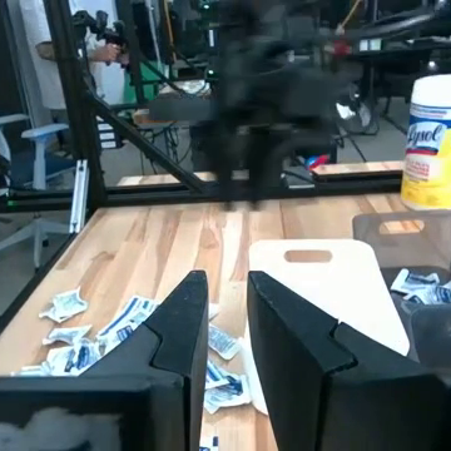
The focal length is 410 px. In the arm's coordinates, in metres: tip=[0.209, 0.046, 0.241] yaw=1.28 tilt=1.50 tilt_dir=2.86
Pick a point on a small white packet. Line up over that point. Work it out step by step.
Small white packet: pixel (222, 343)
Spot straight below the gripper: below the image
Gap right in the image ~ -0.019 m
Gap up in the image ~ 0.260 m
Image right, in the arm's axes = (cos(yaw), sin(yaw)) = (cos(1.28), sin(1.28)) = (0.287, 0.958)
Image up, in the arm's axes = (-sin(yaw), cos(yaw)) = (-0.958, 0.287)
Move = gap right * image right + gap up * image up = -0.019 * (0.287, 0.958) + 0.260 * (-0.958, 0.287) = (-0.255, 0.056) m
Goal = tip + move = (0.209, 0.046) + (-0.255, 0.056) = (-0.046, 0.102) m
Length of the move = sqrt((-0.255)**2 + 0.056**2) = 0.261 m
Lined up before moving (within 0.02 m)? 0.261 >= 0.02, so no
